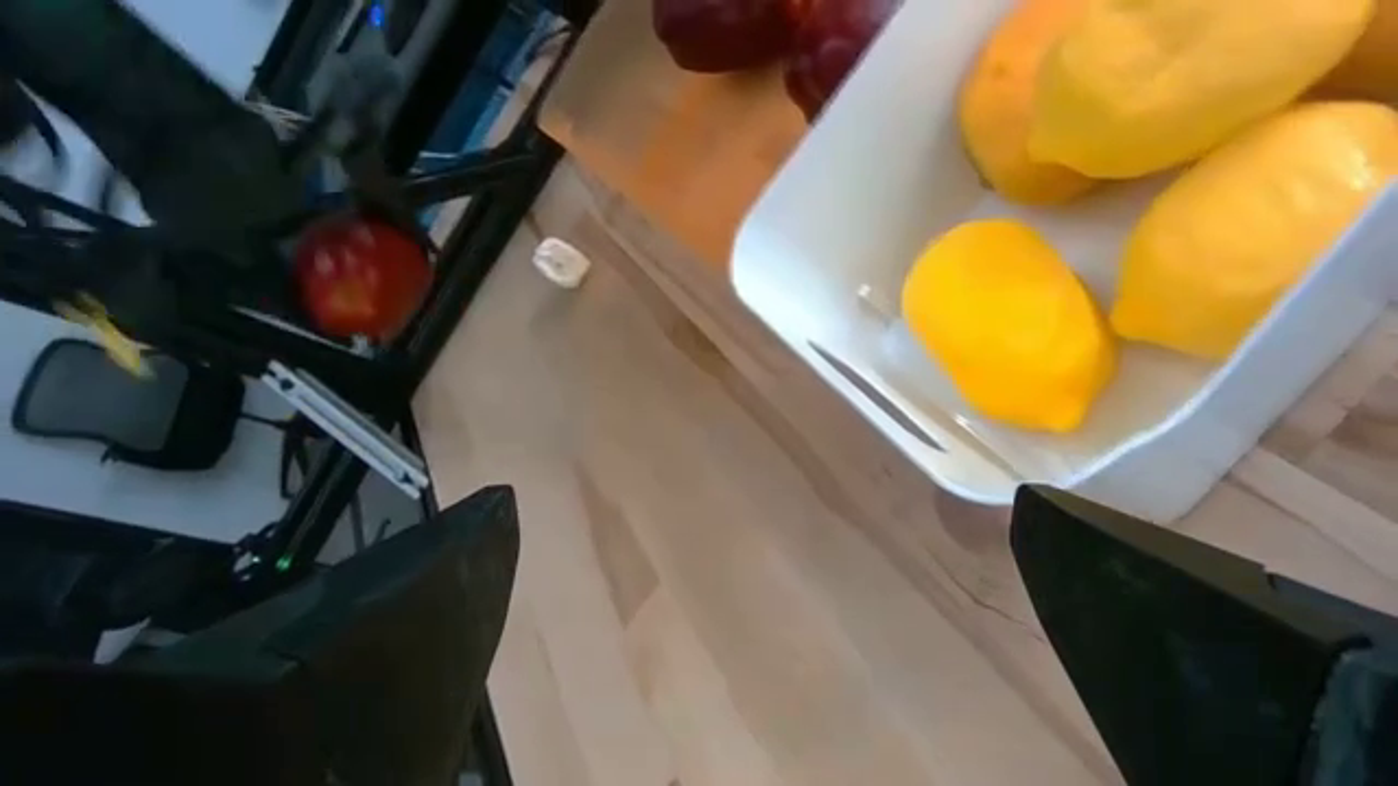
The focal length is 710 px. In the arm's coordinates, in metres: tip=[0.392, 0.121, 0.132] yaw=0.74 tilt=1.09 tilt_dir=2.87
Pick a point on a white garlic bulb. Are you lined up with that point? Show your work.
White garlic bulb: at (564, 260)
Where the gripper would land if it went straight down: (1114, 631)
Offset right in the picture ≈ -0.258 m
Offset up in the picture ≈ 0.256 m
Picture right, in the arm's axes = (cos(yaw), sin(yaw)) = (cos(0.74), sin(0.74)) = (0.738, 0.674)
Picture up, in the arm's axes = (-sin(yaw), cos(yaw)) = (-0.674, 0.738)
Move = offset right × picture right + offset up × picture up = -0.258 × (0.738, 0.674) + 0.256 × (-0.674, 0.738) = (-0.363, 0.015) m
New position = tip + move = (0.392, 0.121) + (-0.363, 0.015) = (0.029, 0.136) m
Distance to move = √((-0.363)² + 0.015²) = 0.363 m
Lined up (within 0.02 m)? 0.363 ≥ 0.02, so no
